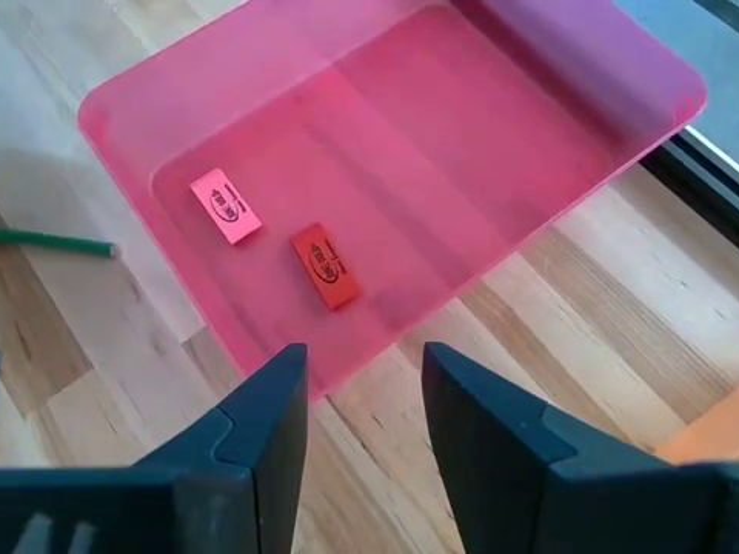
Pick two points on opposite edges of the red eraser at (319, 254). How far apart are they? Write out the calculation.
Actual span: about 4.8 cm
Opposite edges: (304, 229), (346, 300)
Apparent span = sqrt((346 - 304)^2 + (300 - 229)^2) = 82 px
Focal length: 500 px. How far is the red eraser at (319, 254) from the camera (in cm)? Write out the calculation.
Distance from the camera = focal length * actual span / apparent span = 500 * 4.8 / 82 = 29.3 cm
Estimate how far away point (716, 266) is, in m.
0.275
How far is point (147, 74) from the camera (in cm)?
25.6
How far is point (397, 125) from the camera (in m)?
0.312
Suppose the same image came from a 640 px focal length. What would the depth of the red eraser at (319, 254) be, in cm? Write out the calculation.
Distance from the camera = focal length * actual span / apparent span = 640 * 4.8 / 82 = 37.5 cm
